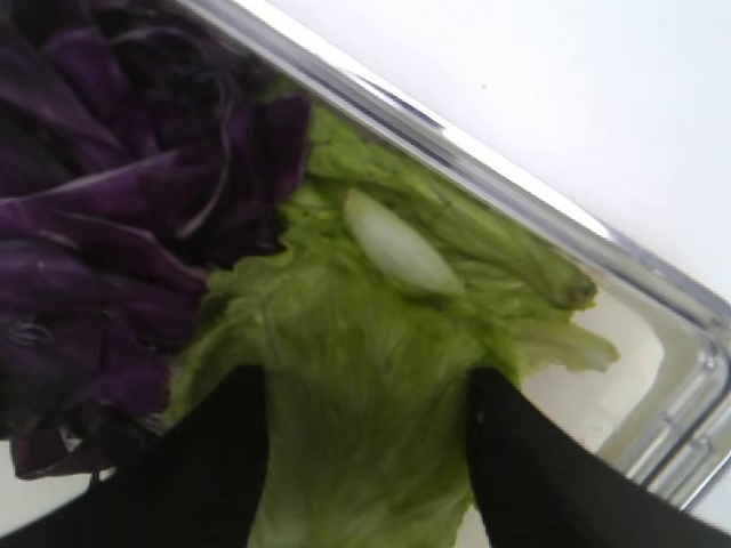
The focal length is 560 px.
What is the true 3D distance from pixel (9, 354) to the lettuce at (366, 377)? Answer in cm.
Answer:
Around 8.9 cm, point to point.
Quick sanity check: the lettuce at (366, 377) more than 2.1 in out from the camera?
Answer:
Yes.
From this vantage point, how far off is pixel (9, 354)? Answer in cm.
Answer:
Somewhere near 13.7 cm.
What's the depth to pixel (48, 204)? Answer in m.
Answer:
Close to 0.112 m.
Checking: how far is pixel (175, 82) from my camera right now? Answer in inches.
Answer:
4.1 in, roughly.
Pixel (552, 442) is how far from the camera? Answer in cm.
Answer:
Roughly 8.6 cm from the viewpoint.
